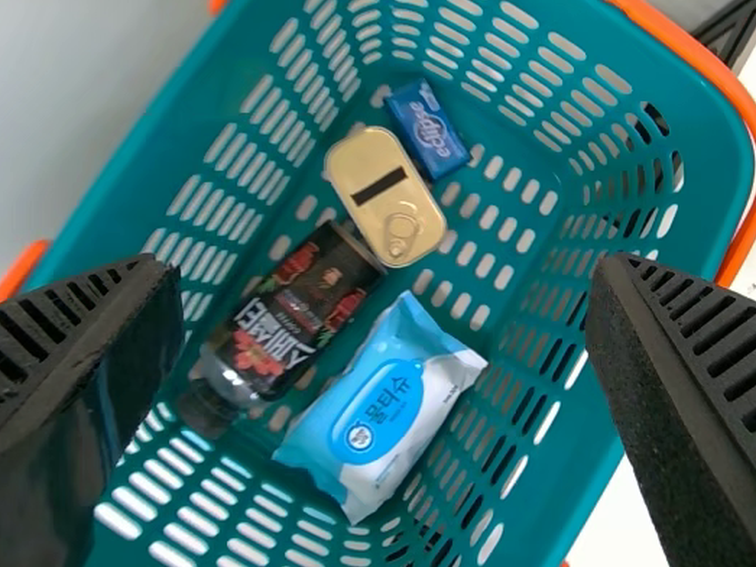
- How much jaw opening does the gold tin at pixel x=385, y=197 require? Give it in inches. Tell me briefly.
- Close to 2.3 in.
- The gold tin at pixel x=385, y=197: how long? Give it in inches. Tell me briefly.
- 4.0 in end to end.
- Could you tell me how far apart the gold tin at pixel x=385, y=197 and the small blue box at pixel x=427, y=129 really are? Give it in inches. Tell me briefly.
- About 2.7 in.
- What is the distance between the dark bottle at pixel x=291, y=324 and the wipes pack at pixel x=382, y=410, measured point to point? Give it in inches. Tell me briefly.
- They're about 3.4 in apart.
